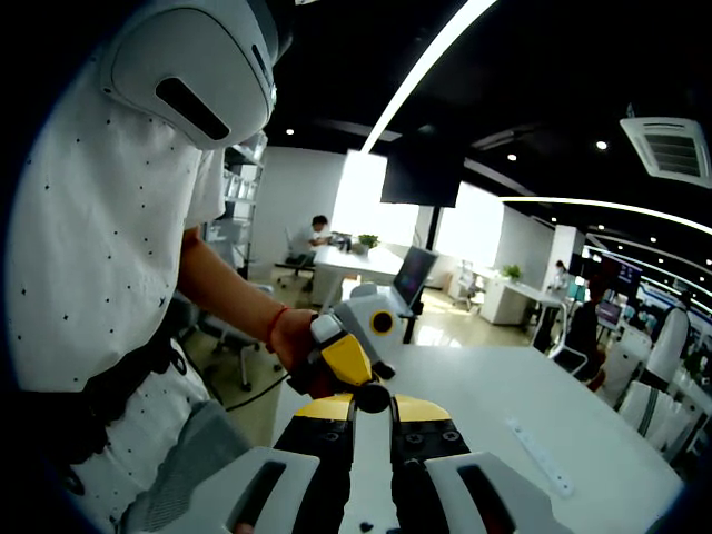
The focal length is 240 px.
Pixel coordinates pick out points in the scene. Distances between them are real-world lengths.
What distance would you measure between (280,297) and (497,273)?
4186 mm

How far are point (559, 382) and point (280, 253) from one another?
4.338m

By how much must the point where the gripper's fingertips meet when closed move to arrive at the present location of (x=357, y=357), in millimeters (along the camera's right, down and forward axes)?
(-10, -17, 18)

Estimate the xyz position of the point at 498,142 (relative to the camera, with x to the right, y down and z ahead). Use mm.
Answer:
(2025, -2206, 2755)

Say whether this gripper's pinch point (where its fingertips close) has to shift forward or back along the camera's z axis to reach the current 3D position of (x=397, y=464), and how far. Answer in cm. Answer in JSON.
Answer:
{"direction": "back", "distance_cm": 6.6}

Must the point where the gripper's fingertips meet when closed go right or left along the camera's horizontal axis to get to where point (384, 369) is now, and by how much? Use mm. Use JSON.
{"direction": "right", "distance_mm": 43}

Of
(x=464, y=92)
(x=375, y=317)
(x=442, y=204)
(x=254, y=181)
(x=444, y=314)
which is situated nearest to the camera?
(x=375, y=317)

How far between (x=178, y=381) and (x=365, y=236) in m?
3.220

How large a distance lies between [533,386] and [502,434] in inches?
13.82

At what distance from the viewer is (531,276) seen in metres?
5.143

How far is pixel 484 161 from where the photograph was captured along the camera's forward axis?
339.9 cm

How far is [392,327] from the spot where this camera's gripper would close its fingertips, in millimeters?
140

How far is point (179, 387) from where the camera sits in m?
0.190

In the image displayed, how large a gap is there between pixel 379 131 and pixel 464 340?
3.086m

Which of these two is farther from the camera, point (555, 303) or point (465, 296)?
point (465, 296)

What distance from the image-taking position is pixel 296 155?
3.813 meters

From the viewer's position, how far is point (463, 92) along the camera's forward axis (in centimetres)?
199.7

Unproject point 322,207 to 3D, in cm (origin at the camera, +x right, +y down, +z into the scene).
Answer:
(-83.6, -142.8, 410.8)

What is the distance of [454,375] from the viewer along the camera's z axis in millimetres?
706

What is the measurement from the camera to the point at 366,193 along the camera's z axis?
4166mm

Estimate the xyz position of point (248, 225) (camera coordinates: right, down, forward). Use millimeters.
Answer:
(-1550, -785, 2731)

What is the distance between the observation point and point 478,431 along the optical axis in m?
0.458

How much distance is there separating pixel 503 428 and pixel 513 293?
3.827 meters

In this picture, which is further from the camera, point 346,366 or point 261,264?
point 261,264

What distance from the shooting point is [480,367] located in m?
0.773

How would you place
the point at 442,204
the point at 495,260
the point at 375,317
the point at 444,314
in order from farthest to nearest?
the point at 495,260 → the point at 444,314 → the point at 442,204 → the point at 375,317

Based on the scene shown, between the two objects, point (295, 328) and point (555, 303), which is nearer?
point (295, 328)
